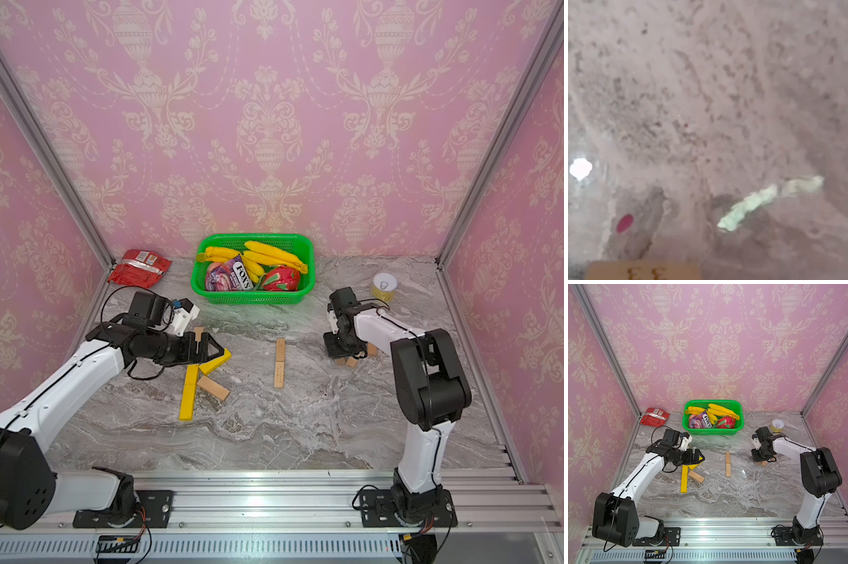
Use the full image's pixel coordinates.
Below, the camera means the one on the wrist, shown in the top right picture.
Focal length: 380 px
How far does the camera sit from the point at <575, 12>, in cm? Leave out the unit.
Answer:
8.8
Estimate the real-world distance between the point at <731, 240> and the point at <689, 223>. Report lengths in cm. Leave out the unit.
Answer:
1.2
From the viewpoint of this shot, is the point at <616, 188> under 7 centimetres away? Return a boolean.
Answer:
False
